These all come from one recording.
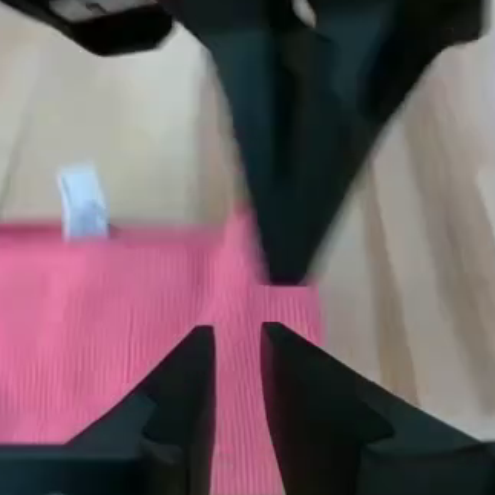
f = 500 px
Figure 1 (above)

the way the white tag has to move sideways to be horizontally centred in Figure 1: right.
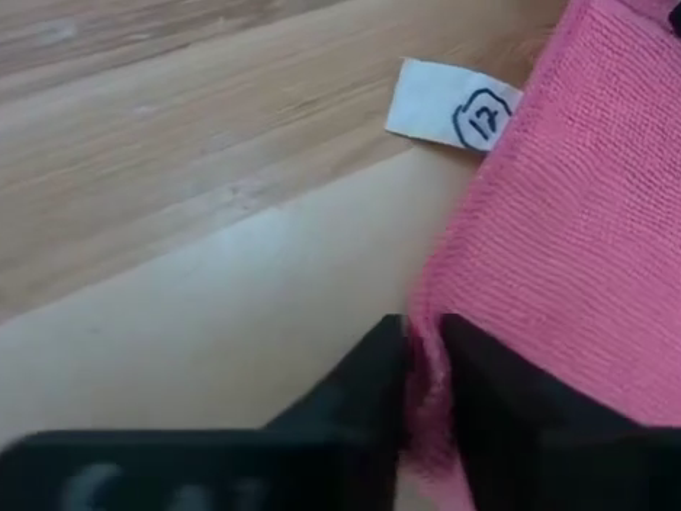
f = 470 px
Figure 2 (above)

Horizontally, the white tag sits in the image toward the right.
